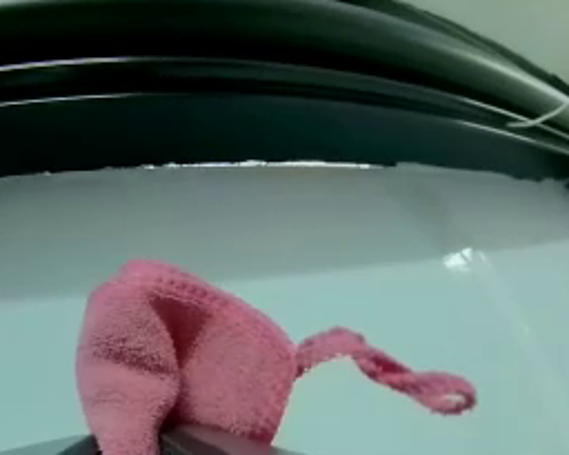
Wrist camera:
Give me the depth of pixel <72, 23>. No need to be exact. 13 centimeters
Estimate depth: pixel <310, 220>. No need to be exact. 23 centimeters
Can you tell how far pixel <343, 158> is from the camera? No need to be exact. 29 centimeters
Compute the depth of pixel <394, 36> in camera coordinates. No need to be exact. 23 centimeters
